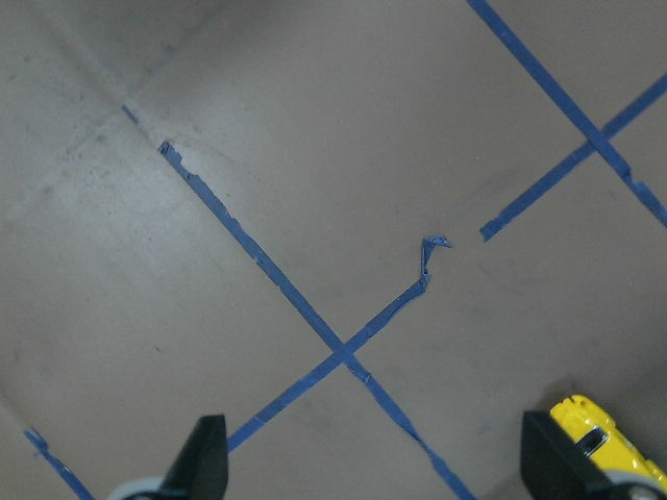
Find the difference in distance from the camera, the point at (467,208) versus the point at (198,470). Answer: 0.234 metres.
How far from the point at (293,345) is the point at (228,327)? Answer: 0.052 metres.
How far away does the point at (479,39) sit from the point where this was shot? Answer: 0.340 metres.
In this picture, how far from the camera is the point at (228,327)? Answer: 0.371 metres.
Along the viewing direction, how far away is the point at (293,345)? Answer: 0.368 metres.
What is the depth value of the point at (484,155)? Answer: 0.346 metres.
